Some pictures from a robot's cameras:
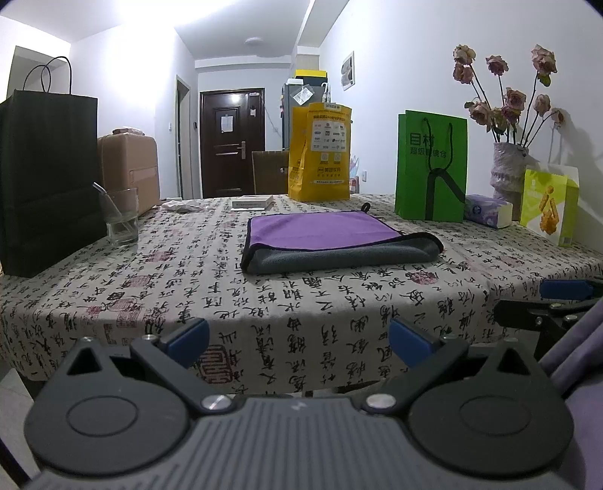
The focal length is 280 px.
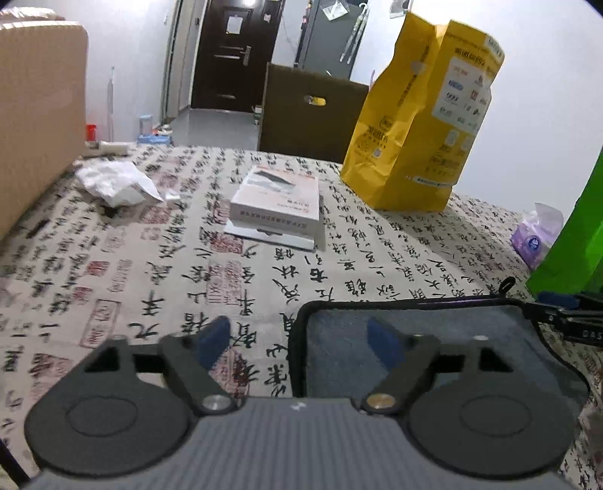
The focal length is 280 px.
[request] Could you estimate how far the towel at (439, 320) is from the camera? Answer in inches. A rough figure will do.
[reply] 9 inches
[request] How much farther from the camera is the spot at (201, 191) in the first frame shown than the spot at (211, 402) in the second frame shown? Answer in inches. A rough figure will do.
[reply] 182 inches
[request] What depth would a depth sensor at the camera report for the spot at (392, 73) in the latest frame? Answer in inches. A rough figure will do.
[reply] 13 inches
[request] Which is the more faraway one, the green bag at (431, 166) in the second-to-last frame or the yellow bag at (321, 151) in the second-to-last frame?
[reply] the yellow bag
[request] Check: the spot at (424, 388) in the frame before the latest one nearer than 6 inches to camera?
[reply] yes
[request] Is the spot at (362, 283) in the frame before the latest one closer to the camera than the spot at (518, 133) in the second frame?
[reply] yes
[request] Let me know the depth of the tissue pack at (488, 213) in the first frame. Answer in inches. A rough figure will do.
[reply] 24 inches
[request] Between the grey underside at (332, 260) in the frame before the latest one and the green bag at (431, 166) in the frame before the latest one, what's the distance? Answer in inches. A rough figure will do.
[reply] 17 inches
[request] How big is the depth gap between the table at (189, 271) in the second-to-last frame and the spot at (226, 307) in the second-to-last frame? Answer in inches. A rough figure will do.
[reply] 3 inches
